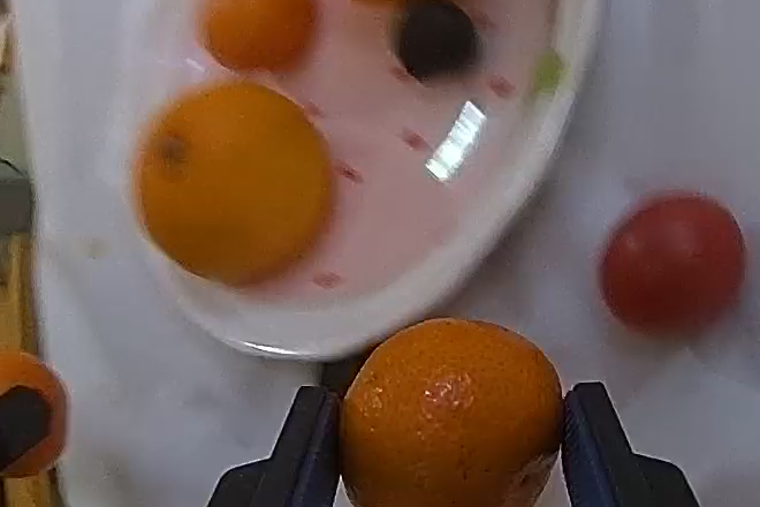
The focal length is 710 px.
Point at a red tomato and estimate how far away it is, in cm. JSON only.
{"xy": [674, 262], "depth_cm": 13.8}
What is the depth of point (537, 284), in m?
0.179
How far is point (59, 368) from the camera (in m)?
0.298
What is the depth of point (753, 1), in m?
0.146
